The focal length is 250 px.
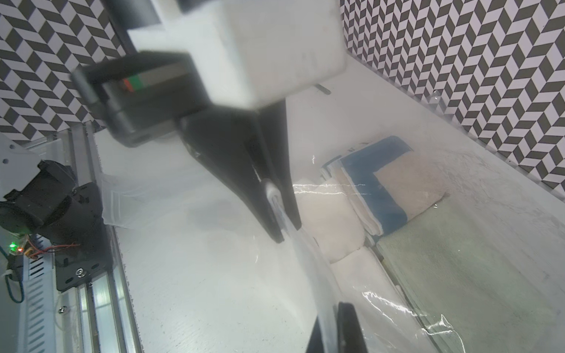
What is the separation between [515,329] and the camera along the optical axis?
317 millimetres

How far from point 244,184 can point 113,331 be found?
37.5 cm

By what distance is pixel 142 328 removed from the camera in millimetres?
373

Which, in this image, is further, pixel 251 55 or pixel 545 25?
pixel 545 25

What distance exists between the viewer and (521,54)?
0.380m

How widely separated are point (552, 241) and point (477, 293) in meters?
0.188

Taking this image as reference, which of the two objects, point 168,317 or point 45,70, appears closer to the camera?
point 168,317

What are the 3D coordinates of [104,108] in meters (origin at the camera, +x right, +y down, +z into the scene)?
(-0.066, -0.024, 0.102)

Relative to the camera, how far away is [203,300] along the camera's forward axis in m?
0.385

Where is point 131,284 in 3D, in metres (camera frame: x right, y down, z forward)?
(-0.225, 0.152, 0.411)

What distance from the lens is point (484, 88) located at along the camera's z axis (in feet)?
1.489

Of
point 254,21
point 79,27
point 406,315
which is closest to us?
point 254,21

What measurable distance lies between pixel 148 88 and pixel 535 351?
0.504 m

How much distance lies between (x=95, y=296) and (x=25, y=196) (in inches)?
6.27

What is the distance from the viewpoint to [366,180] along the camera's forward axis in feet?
1.549

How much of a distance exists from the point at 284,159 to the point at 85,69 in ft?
0.290

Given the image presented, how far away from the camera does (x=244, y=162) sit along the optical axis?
0.429 feet

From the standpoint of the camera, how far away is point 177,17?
0.203ft

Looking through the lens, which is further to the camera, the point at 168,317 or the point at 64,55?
the point at 64,55

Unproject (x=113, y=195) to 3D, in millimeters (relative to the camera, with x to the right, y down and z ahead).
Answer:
(-314, 32, 510)

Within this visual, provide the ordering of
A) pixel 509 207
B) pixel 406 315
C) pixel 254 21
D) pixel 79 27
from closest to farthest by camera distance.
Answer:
pixel 254 21 < pixel 406 315 < pixel 509 207 < pixel 79 27

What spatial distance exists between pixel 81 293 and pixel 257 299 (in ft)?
0.865

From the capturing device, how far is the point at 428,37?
1.680 feet
